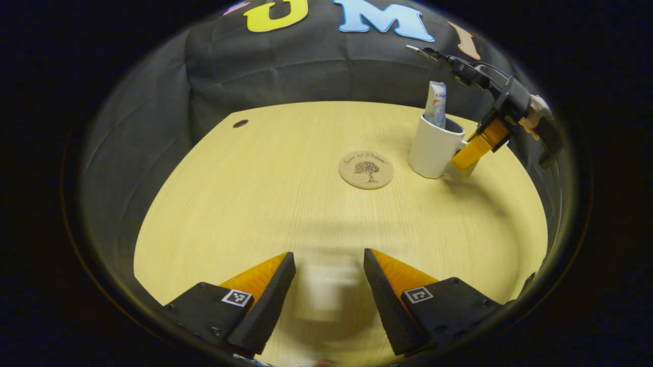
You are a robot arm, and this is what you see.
need width of the coaster @ (366,168)

Approximately 9.9 centimetres.

